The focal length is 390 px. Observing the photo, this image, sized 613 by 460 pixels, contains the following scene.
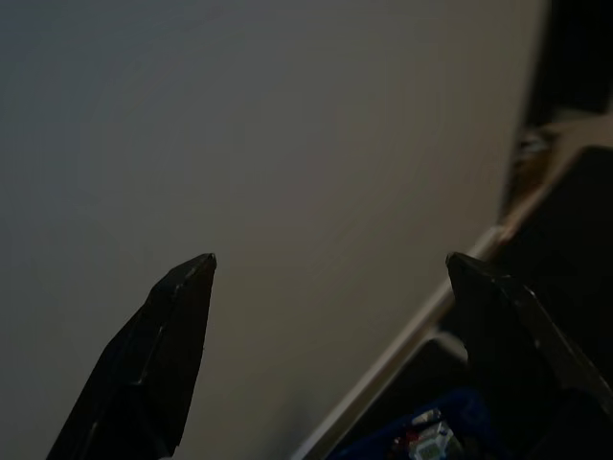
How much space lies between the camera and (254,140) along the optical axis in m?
0.268

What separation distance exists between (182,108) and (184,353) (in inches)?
6.93

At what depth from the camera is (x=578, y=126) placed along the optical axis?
800 mm

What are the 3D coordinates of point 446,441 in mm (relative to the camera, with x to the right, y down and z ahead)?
(238, 367, 670)

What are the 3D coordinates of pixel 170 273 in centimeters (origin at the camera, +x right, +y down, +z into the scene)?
(-3.3, 1.1, 9.4)

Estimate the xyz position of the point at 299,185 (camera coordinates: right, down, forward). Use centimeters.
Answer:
(-0.7, -3.4, 31.9)

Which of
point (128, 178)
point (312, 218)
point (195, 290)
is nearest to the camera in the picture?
point (195, 290)

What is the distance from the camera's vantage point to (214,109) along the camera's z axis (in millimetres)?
238

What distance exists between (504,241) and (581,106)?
310mm

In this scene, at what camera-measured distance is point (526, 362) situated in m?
0.073

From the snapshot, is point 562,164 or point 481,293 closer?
point 481,293

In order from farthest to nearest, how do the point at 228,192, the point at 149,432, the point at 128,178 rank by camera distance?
the point at 228,192, the point at 128,178, the point at 149,432

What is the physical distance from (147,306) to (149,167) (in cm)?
16.9

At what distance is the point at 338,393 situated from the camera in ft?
2.005

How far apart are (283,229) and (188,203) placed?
0.308 ft

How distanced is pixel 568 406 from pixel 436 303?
66.8 centimetres

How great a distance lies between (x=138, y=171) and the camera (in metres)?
0.228

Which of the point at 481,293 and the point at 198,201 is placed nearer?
the point at 481,293

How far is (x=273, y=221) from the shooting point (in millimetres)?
319

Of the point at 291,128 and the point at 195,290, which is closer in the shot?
the point at 195,290

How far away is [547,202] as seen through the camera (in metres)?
0.835

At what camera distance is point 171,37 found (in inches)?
8.04

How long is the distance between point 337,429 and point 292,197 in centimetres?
51.6
